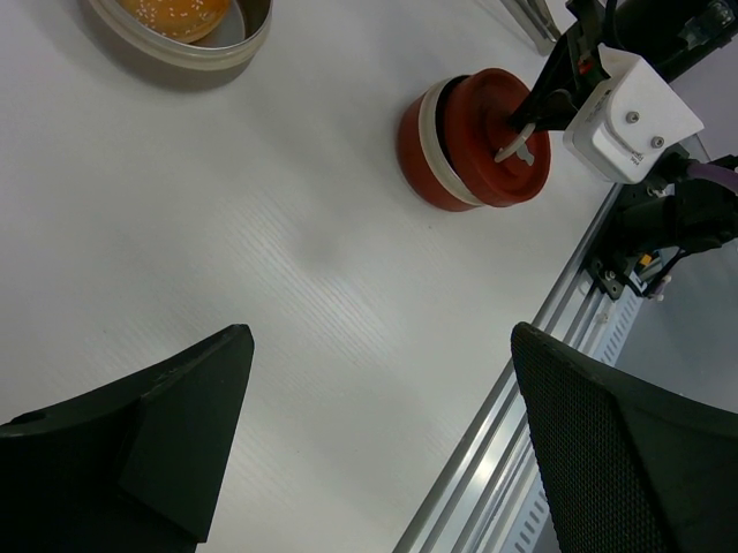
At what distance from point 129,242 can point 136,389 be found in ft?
0.73

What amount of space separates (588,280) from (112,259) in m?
0.49

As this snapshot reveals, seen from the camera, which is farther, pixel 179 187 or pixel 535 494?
pixel 535 494

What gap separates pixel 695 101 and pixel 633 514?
0.85m

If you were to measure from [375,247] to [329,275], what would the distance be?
0.05 meters

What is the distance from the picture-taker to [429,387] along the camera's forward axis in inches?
15.49

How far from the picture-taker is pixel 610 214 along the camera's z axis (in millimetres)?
572

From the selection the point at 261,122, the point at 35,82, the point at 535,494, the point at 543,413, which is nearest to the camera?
the point at 543,413

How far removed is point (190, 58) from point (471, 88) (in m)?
0.21

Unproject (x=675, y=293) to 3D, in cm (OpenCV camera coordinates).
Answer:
(43.4, 2.3, 64.5)

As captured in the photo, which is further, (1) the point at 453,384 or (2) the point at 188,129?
(1) the point at 453,384

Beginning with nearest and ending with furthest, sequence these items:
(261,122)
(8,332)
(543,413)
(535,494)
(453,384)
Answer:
(543,413) < (8,332) < (261,122) < (453,384) < (535,494)

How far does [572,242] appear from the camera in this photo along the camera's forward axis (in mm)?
530

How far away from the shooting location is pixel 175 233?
11.71 inches

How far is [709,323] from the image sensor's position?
68.8cm

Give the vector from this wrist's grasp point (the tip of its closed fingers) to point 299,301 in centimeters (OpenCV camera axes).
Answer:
(-5.8, -0.1, 18.9)

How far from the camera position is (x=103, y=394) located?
0.09m

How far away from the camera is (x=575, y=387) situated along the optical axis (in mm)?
99

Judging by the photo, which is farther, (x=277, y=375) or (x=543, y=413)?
(x=277, y=375)

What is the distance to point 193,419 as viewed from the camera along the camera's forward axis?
0.343ft

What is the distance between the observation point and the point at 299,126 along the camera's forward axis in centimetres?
35.5

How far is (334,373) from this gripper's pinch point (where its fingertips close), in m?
0.21

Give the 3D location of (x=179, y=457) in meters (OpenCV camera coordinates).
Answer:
(-0.043, 0.040, 0.098)

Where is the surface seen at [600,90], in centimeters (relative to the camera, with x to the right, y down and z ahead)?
(11.4, -9.5, 22.6)

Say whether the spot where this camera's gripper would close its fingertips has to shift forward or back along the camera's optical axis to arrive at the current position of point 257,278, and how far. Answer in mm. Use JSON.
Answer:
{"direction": "forward", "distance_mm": 174}

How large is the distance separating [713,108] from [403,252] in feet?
2.12

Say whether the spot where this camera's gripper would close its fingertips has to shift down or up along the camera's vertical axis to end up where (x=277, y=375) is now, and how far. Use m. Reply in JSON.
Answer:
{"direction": "down", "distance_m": 0.051}
